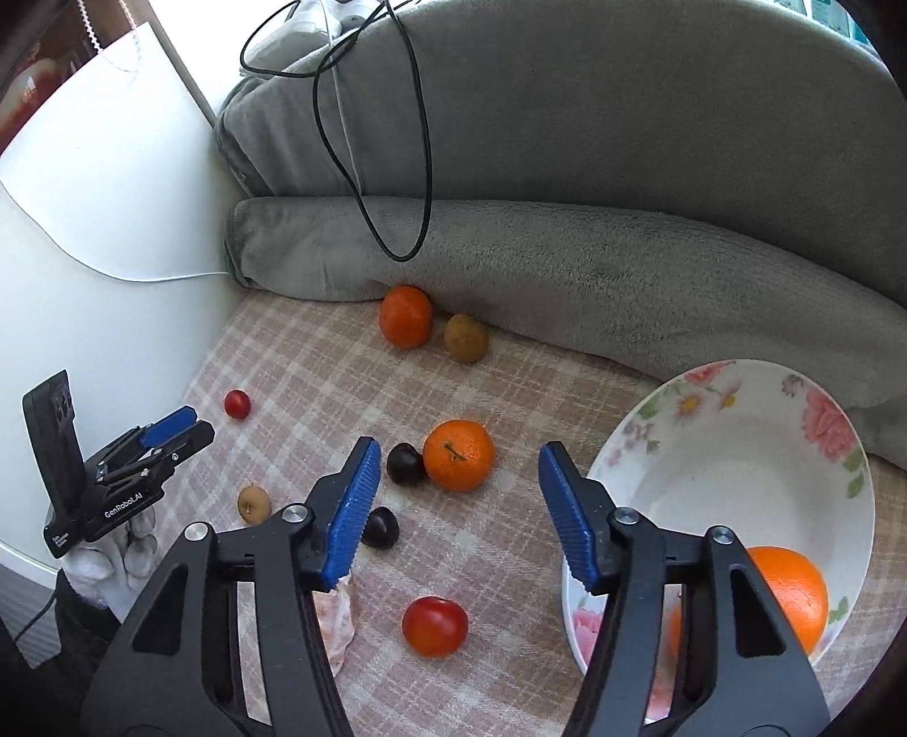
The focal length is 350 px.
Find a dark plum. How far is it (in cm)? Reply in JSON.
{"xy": [406, 464], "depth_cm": 18.2}
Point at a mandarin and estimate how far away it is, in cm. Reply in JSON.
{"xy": [458, 462], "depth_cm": 16.1}
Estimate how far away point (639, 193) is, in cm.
14.9
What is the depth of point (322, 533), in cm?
7.0
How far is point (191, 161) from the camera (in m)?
0.265
